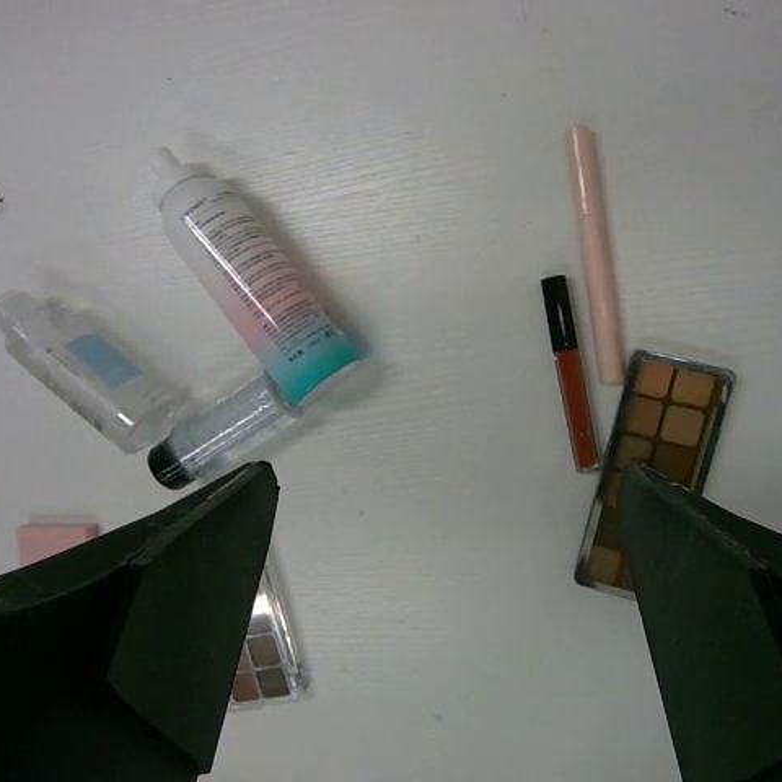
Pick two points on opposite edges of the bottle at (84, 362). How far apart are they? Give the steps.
True size ≈ 4.1 cm
Edges: (57, 393), (108, 337)
Apparent size = √((108 − 57)² + (393 − 337)²) = 76 px
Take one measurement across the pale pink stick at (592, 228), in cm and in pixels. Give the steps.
True size ≈ 12.9 cm
Edges: (579, 127), (613, 383)
Apparent size = √((613 − 579)² + (383 − 127)²) = 258 px
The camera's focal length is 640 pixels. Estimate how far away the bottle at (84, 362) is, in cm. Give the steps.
Distance = focal length × true size / apparent size = 640 × 4.1 / 76 = 34.5 cm
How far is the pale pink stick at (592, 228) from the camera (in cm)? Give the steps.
Distance = focal length × true size / apparent size = 640 × 12.9 / 258 = 32.0 cm
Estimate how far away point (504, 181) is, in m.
0.33
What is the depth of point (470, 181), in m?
0.34
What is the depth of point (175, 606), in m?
0.10
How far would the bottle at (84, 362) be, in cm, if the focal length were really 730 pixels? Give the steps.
Distance = focal length × true size / apparent size = 730 × 4.1 / 76 = 39.4 cm
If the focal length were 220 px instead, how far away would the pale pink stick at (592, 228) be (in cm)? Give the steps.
Distance = focal length × true size / apparent size = 220 × 12.9 / 258 = 11.0 cm
